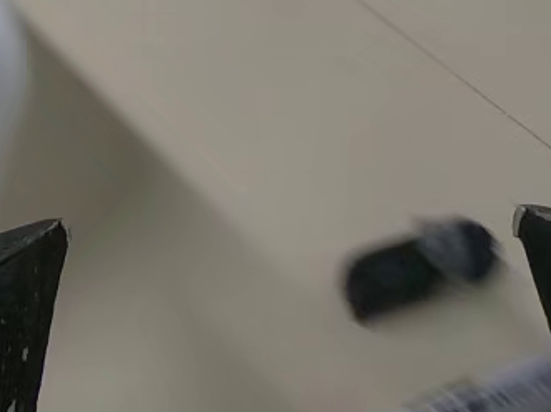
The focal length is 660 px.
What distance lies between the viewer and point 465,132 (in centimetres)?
24.5

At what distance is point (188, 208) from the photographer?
213 millimetres

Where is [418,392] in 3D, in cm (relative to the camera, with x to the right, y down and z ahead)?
(3.9, 5.1, 18.4)

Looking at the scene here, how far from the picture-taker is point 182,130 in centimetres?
23.1

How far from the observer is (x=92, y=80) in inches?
9.46

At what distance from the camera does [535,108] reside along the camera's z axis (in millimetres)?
254

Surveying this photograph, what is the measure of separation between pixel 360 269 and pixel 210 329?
0.151ft

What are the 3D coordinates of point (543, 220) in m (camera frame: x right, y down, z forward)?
(0.038, 0.002, 0.097)

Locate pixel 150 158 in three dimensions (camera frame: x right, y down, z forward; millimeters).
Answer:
(-43, -16, 223)

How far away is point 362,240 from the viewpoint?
0.211 meters

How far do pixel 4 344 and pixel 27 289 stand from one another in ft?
0.033

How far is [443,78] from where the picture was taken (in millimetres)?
259

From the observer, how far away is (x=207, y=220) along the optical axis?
0.211m

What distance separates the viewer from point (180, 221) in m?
0.210
